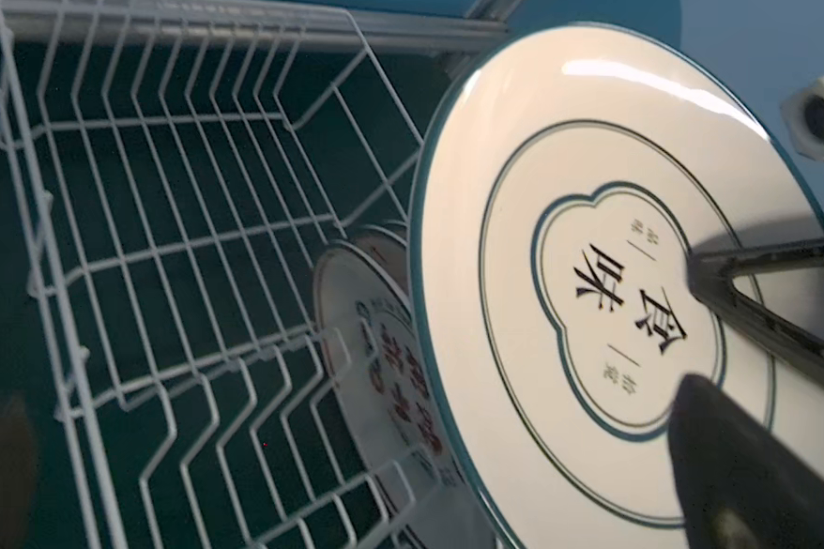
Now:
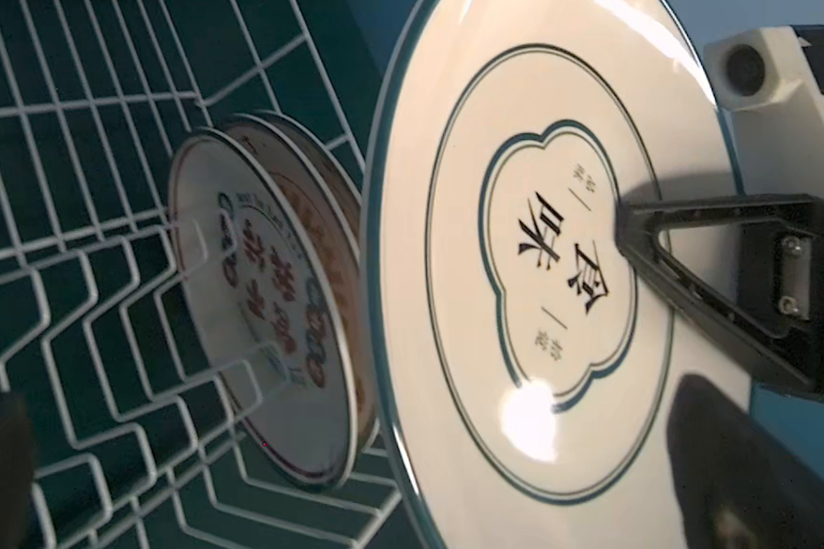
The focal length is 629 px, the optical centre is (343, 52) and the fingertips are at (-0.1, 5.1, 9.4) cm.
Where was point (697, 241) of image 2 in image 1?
[790, 288]
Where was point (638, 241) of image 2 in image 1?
[713, 287]
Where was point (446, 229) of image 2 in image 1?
[499, 279]
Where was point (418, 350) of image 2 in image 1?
[481, 384]
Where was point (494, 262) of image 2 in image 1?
[550, 303]
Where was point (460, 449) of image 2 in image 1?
[538, 473]
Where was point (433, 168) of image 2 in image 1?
[480, 229]
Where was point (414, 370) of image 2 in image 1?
[477, 401]
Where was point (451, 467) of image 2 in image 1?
[529, 489]
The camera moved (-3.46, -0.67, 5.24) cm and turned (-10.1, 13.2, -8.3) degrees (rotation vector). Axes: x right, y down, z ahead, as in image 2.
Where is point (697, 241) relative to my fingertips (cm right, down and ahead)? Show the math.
Match in image 1: (790, 288)
Lens distortion: small
Corrected for the turn = (790, 288) rotated by (10.1, -13.2, 8.3) degrees = (560, 191)
Disparity in x = 560 - 697 = -137 px
Pixels from centre = 560 - 343 = 217 px
Depth = (focal length × move right - pixels from centre × move ahead) / disparity = (629 × (-3.46) - 217 × 5.24) / (-137) = (-2176.34 - 1137.08) / (-137) = -3313.42 / (-137) = 24.2 cm
Right of the camera ≈ 13.6 cm
Down from the camera ≈ 6.7 cm
From the fingertips = (right, down, depth) - fingertips = (13.6, 6.7, 24.2) - (-0.1, 5.1, 9.4) = (13.7, 1.6, 14.8) cm
Between the fingers? no
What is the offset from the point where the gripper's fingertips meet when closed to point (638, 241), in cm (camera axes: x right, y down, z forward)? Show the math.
Match in image 1: (713, 287)
Lens distortion: small
Corrected for the turn = (713, 287) rotated by (10.1, -13.2, 8.3) degrees = (502, 186)
Disparity in x = 502 - 638 = -136 px
Pixels from centre = 502 - 343 = 159 px
Depth = (focal length × move right - pixels from centre × move ahead) / disparity = (629 × (-3.46) - 159 × 5.24) / (-136) = (-2176.34 - 833.16) / (-136) = -3009.5 / (-136) = 22.1 cm
Right of the camera ≈ 10.4 cm
Down from the camera ≈ 6.1 cm
From the fingertips = (right, down, depth) - fingertips = (10.4, 6.1, 22.1) - (-0.1, 5.1, 9.4) = (10.5, 1.0, 12.7) cm
Between the fingers? no
